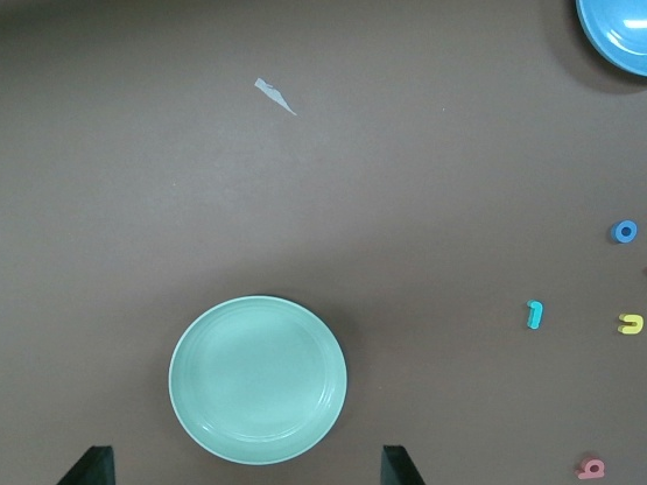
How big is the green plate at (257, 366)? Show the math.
True size ~ 19.7 cm
Edge pixels: (169, 380), (345, 380)
Size in the image = 345 - 169 = 176 px
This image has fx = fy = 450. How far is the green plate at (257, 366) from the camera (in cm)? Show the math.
Distance from the camera = focal length * true size / size in the image = 450 * 19.7 / 176 = 50.4 cm
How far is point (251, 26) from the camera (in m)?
0.462
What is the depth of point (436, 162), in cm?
49.3
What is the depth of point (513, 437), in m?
0.553
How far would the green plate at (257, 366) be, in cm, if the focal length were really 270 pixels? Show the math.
Distance from the camera = focal length * true size / size in the image = 270 * 19.7 / 176 = 30.2 cm
